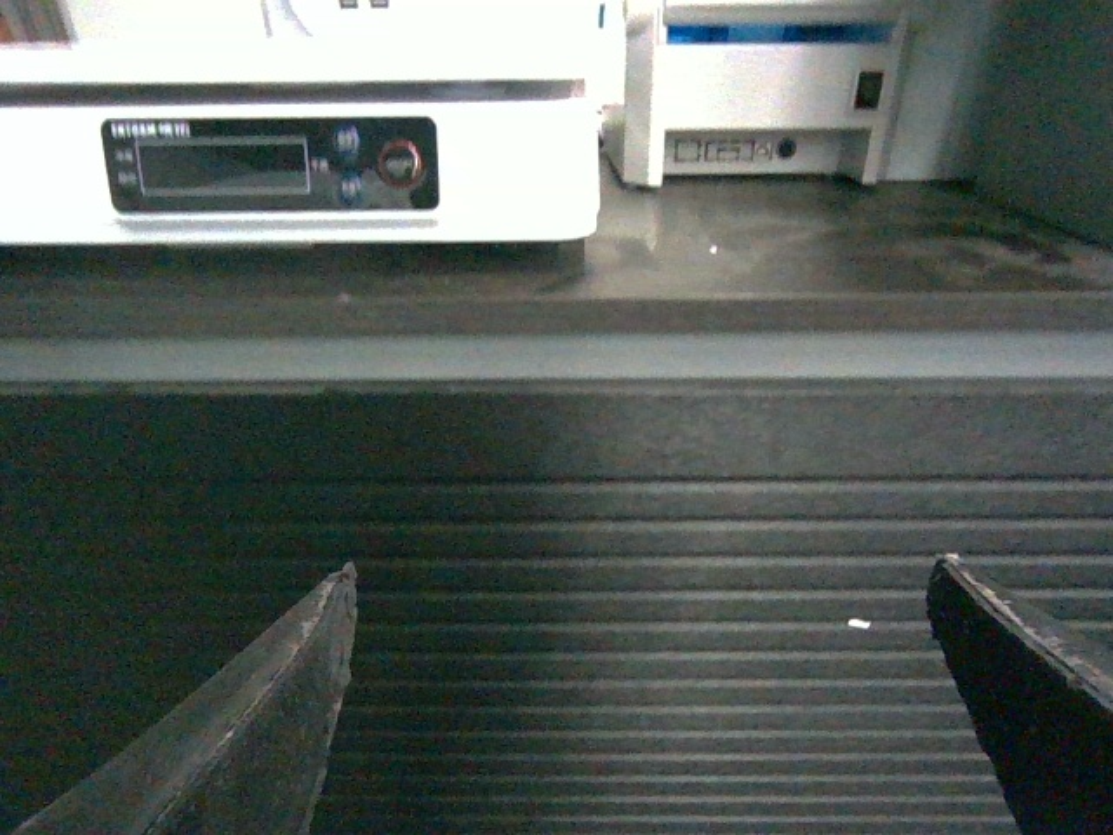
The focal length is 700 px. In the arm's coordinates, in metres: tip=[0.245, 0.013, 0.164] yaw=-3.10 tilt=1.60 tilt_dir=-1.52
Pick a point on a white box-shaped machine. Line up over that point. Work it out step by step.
White box-shaped machine: pixel (766, 98)
Going straight down, the gripper lands at: (622, 728)
Gap right in the image ≈ 0.105 m
Gap up in the image ≈ 0.400 m
Image right, in the arm's axes = (cos(yaw), sin(yaw)) = (cos(-3.10), sin(-3.10)) = (-0.999, -0.042)
Image up, in the arm's axes = (-sin(yaw), cos(yaw)) = (0.042, -0.999)
Move = gap right · image right + gap up · image up = 0.105 · (-0.999, -0.042) + 0.400 · (0.042, -0.999) = (-0.088, -0.404) m
New position = tip + move = (0.245, 0.013) + (-0.088, -0.404) = (0.157, -0.391) m
Length of the move = √((-0.088)² + (-0.404)²) = 0.413 m
Already lined up (within 0.02 m)? 0.413 ≥ 0.02, so no
